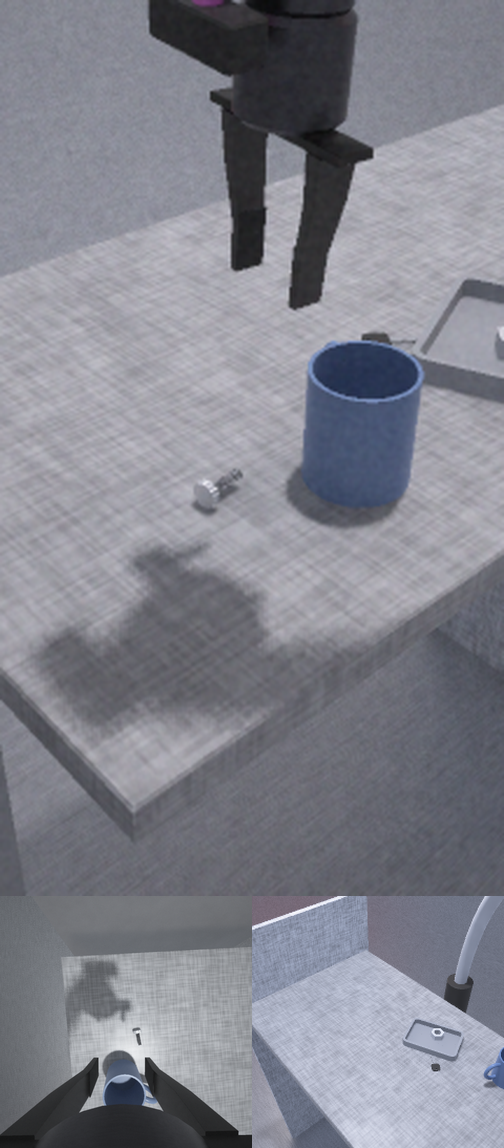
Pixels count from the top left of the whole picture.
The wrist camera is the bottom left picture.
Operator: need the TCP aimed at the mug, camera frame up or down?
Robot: down
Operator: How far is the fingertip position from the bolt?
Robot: around 17 cm
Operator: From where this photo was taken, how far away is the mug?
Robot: around 31 cm
